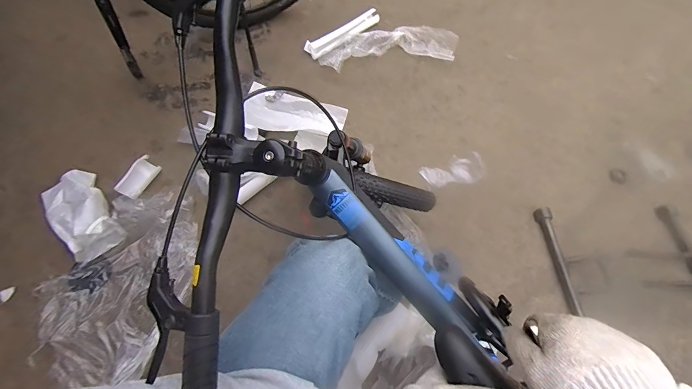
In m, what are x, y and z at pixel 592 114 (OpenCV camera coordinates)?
(0.831, -0.270, 1.200)

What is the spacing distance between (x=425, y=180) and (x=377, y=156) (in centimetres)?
18.1

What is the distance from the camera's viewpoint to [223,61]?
353mm

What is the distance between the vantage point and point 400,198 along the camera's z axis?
726mm

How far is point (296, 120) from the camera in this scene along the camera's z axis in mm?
1257

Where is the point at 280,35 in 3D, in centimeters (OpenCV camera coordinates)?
(-25.8, -62.2, 138.8)

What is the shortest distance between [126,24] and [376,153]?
0.95 metres

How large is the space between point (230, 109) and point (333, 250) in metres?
0.21

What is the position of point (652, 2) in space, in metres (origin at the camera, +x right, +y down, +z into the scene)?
(1.526, -0.957, 1.771)

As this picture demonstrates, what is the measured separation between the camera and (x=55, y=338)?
0.83 meters

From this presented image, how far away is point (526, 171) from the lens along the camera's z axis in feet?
3.65

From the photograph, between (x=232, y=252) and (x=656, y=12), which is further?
(x=656, y=12)

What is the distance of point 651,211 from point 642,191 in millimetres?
78

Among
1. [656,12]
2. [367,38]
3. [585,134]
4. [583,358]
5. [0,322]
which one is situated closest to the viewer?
[583,358]

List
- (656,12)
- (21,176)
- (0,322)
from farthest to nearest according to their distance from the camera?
1. (656,12)
2. (21,176)
3. (0,322)

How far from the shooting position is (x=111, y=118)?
1183mm

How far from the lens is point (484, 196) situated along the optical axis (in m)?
1.08

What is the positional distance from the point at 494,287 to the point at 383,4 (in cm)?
130.7

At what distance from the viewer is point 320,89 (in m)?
1.33

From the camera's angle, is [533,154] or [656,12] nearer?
[533,154]

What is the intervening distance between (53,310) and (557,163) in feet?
4.76

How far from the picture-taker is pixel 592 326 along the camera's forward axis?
0.30m

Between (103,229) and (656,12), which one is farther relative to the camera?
(656,12)
